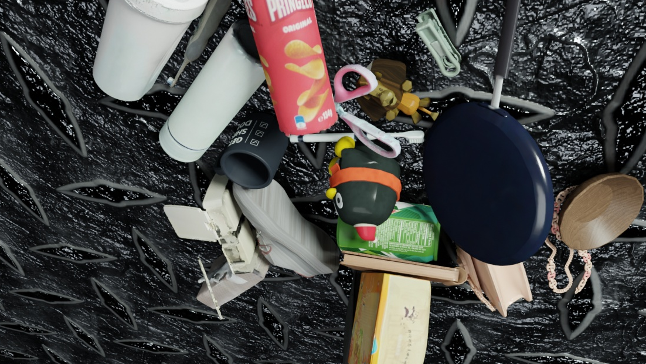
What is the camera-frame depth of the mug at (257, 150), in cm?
73.2
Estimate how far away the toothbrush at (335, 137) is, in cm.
71.6
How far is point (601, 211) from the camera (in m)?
0.67
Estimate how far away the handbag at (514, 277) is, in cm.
78.0
